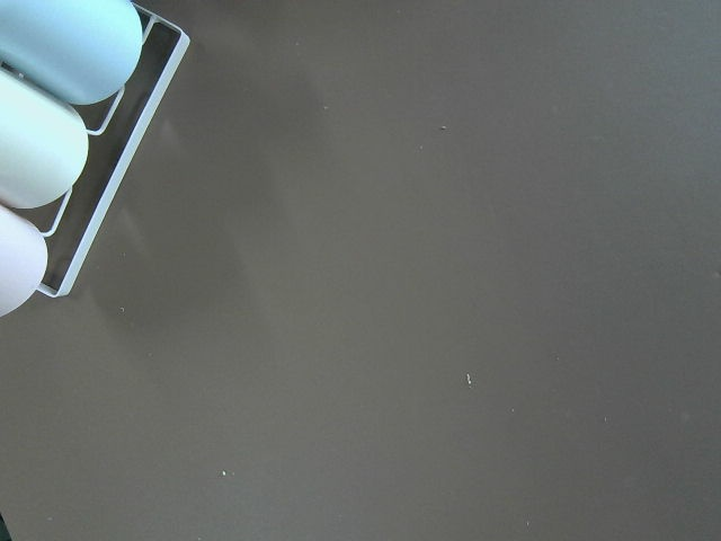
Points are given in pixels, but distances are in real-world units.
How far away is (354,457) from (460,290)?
0.504 feet

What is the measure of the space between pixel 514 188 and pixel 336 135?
0.457ft

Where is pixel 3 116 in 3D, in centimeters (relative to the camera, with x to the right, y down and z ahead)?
(-19.0, -8.3, 27.7)

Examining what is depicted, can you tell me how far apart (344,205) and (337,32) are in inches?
5.08

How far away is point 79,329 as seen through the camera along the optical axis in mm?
413

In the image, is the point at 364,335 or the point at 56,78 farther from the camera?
the point at 364,335

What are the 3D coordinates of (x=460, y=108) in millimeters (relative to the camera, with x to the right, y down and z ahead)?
(74, -123, 391)

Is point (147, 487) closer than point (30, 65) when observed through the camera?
No

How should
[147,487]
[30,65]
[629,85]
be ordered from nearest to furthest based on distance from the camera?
[30,65], [629,85], [147,487]

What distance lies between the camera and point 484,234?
39.5cm

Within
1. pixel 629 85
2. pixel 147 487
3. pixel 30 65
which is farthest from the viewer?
pixel 147 487

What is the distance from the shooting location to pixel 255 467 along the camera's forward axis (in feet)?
1.355

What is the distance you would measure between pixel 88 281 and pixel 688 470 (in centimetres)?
48.6

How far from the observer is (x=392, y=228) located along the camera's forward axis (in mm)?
398

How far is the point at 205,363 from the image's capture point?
410 millimetres

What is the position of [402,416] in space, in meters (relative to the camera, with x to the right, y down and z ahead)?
(0.032, 0.110, 0.405)

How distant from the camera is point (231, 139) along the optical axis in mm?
400

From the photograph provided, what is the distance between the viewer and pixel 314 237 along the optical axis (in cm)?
40.1

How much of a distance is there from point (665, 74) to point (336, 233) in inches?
10.57

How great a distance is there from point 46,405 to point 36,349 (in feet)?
0.148

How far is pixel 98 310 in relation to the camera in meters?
0.412

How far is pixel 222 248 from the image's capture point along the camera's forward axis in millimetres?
404

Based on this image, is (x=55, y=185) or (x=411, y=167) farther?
(x=411, y=167)
